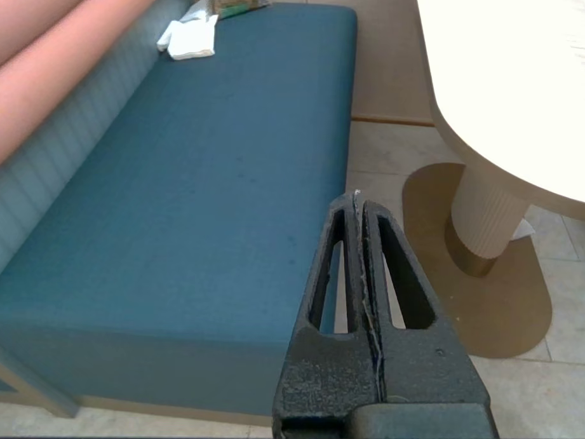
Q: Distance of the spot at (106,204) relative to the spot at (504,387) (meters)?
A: 1.010 m
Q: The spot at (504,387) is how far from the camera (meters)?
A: 1.013 m
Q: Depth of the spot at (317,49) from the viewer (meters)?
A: 1.143 m
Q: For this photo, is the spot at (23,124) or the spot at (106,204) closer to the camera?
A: The spot at (23,124)
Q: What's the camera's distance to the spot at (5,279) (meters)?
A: 0.667 m
